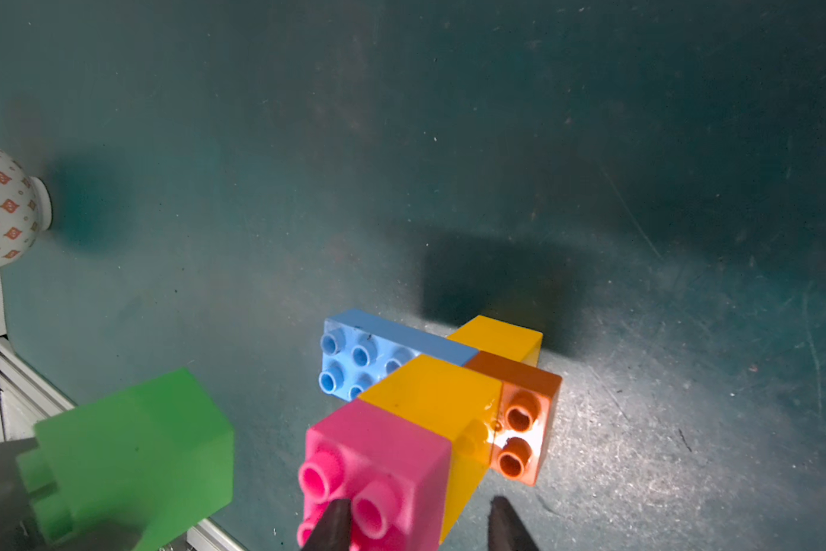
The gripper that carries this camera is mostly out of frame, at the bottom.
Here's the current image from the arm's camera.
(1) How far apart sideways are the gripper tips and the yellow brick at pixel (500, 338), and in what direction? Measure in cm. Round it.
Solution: Right by 4 centimeters
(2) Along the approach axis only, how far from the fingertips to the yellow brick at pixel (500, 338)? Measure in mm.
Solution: About 84 millimeters
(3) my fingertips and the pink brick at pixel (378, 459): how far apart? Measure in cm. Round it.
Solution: About 2 centimeters
